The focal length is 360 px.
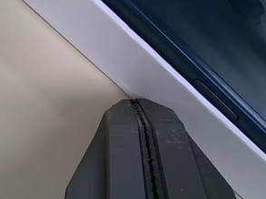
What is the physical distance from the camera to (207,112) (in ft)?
0.300

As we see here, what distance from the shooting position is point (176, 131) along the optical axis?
7.6 cm

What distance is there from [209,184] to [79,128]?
0.041 metres

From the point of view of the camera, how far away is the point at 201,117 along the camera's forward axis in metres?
0.094

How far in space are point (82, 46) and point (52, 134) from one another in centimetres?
2.5

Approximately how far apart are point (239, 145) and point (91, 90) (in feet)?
0.138

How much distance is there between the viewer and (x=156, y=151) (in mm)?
71

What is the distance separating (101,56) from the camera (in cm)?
9.6

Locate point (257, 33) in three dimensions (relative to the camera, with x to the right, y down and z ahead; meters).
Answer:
(0.040, -0.022, 0.117)

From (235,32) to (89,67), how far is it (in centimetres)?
4.6

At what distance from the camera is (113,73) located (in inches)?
3.87

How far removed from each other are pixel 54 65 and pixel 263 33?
6.9 cm

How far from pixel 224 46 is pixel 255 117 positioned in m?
0.022

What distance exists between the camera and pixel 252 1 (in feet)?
0.408

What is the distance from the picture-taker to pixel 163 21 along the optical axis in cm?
9.2

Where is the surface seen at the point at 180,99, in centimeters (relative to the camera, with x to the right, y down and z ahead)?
(1.2, 0.0, 9.3)

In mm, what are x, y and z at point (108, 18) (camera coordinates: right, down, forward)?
(-6, -19, 84)

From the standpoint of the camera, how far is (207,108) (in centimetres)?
9.1
